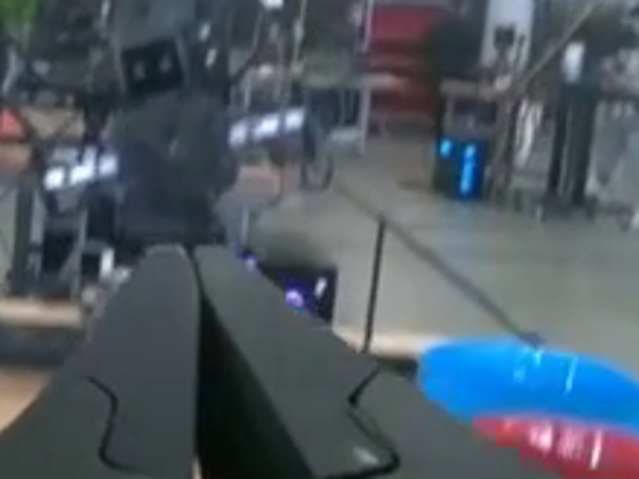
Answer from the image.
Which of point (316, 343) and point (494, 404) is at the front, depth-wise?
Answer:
Point (316, 343), I think.
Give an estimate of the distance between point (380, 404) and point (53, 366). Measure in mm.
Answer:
Around 696 mm.
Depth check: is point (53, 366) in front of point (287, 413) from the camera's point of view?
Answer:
no
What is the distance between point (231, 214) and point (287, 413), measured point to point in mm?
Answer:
They're about 557 mm apart.
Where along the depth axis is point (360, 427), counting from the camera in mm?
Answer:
It's 69 mm away.
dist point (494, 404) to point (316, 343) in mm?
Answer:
About 482 mm, straight-line.
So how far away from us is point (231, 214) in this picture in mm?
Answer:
The depth is 625 mm.
